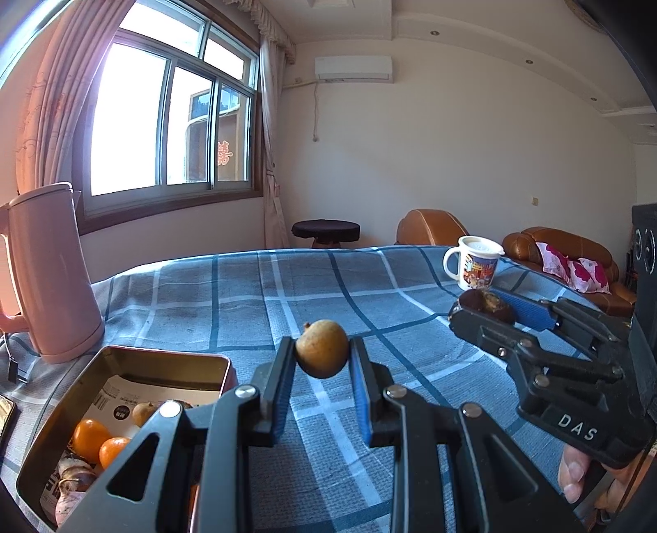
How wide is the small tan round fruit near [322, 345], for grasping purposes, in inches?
Close to 0.9 in.
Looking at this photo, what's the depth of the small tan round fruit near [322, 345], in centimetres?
It's about 10.7 cm away.
